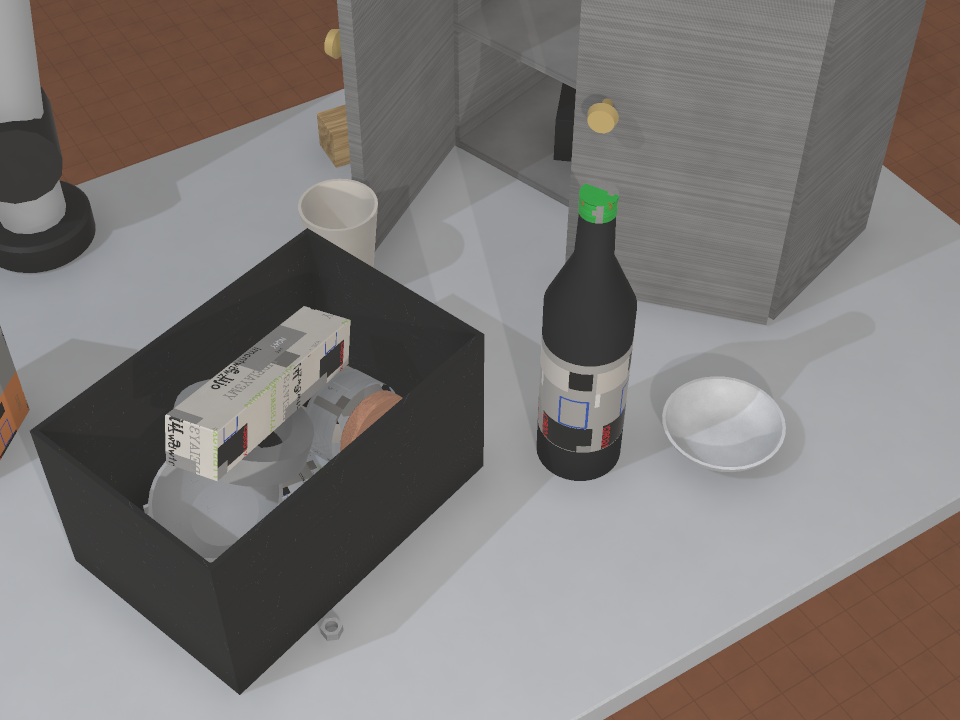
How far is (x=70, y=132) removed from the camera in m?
2.945

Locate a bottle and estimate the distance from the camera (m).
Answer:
(586, 347), 1.144 m

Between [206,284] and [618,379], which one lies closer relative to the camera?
[618,379]

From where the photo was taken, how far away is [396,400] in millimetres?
1187

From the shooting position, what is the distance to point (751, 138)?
4.085 ft

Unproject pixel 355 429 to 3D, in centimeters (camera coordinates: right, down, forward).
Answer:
(-10.1, 5.6, 116.1)

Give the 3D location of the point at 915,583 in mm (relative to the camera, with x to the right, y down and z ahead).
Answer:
(668, 343, 2195)

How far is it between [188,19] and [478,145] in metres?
1.852

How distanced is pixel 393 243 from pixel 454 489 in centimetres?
33.2

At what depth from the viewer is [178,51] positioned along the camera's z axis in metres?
3.140

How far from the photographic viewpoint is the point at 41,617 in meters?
1.173

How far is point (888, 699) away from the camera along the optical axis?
6.755 ft

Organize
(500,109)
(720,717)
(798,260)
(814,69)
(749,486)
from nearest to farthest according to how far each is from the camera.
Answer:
(814,69) → (749,486) → (798,260) → (500,109) → (720,717)

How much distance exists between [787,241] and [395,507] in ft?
1.482

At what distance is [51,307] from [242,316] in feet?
0.966

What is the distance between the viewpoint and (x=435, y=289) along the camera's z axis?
1435mm

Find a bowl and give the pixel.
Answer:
(723, 423)

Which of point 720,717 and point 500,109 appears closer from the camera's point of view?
point 500,109

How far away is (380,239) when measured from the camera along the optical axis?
1.472 m
